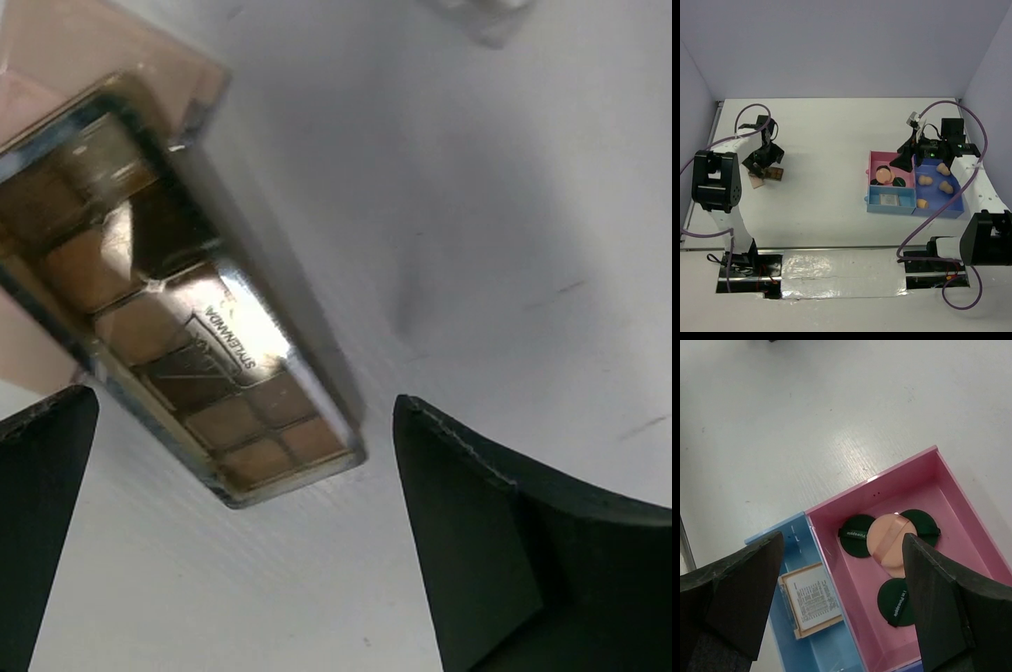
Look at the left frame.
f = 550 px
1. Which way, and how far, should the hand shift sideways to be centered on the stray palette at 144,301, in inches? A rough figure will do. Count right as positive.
-1
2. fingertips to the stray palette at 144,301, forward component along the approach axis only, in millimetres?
14
